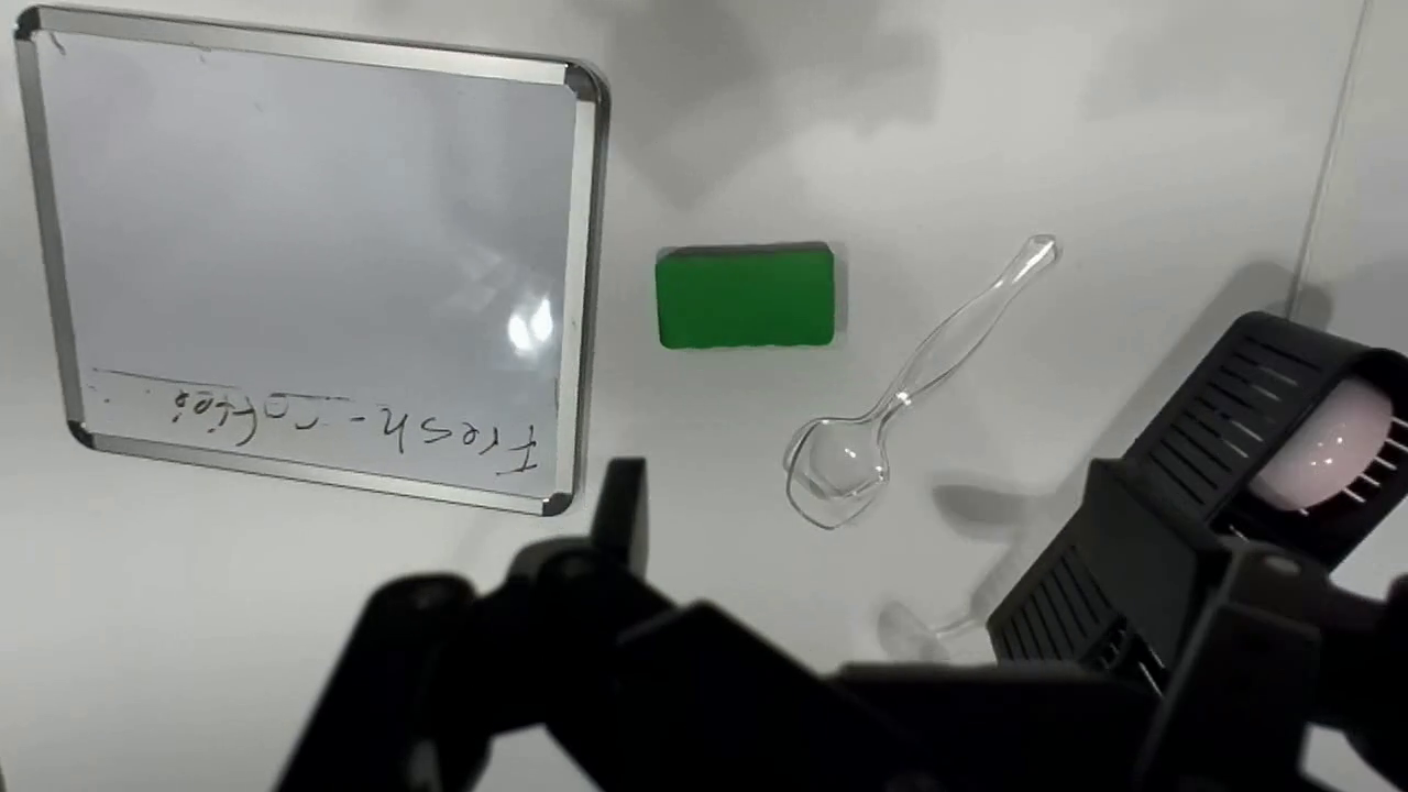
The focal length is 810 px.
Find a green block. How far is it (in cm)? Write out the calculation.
Position in the image: (740, 295)
Edge pixels: (657, 299), (834, 293)
Apparent span = sqrt((834 - 657)^2 + (299 - 293)^2) = 177 px
Real span: about 10.3 cm
Distance = focal length * real span / apparent span = 810 * 10.3 / 177 = 47.1 cm
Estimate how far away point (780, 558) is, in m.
0.532
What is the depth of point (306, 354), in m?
0.524
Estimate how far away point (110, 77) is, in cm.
48.6
